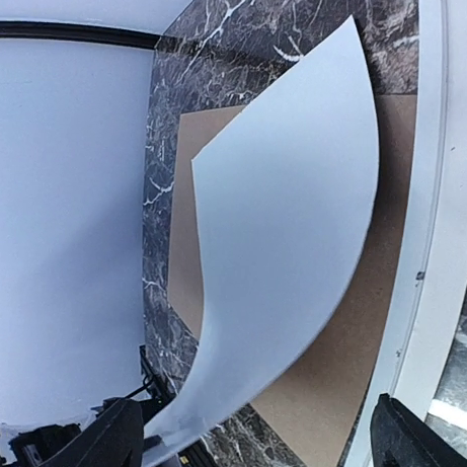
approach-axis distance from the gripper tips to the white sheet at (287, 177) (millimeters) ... 210
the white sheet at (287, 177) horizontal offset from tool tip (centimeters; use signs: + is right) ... +2.4
